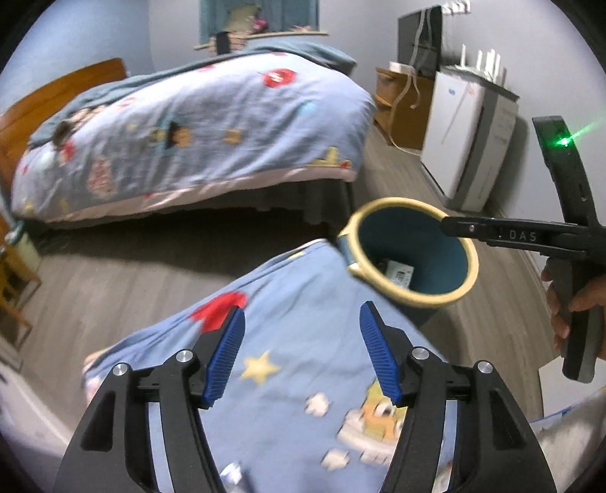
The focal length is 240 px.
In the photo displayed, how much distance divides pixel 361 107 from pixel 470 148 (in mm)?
609

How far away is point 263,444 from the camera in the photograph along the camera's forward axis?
207 mm

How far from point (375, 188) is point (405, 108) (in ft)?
2.133

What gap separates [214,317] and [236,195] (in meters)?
0.377

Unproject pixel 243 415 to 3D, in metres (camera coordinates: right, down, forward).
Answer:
(-0.075, 0.210, 0.233)

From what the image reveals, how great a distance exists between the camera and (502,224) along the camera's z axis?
0.399 feet

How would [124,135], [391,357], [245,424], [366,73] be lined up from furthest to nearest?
[366,73]
[124,135]
[245,424]
[391,357]

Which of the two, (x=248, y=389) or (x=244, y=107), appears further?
(x=244, y=107)

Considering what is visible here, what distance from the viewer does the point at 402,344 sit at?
0.087 m

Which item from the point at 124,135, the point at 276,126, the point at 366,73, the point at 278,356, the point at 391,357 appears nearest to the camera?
the point at 391,357

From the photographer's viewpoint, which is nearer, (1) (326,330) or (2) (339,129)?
(1) (326,330)

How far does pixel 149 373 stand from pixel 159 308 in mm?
647

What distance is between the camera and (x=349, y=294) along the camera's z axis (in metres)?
0.347

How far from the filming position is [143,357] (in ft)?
0.866

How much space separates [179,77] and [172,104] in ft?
0.601

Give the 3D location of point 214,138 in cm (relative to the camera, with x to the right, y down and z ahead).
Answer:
(-21.0, -25.7, 48.9)

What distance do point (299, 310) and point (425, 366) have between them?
278mm

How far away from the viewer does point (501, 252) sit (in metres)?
0.712

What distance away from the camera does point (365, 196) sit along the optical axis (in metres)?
0.944

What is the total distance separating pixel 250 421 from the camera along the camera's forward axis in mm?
228

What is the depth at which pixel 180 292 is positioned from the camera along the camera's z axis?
629 millimetres

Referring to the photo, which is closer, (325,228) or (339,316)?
(339,316)

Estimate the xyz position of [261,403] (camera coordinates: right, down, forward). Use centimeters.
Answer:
(-5.3, 19.6, 24.5)
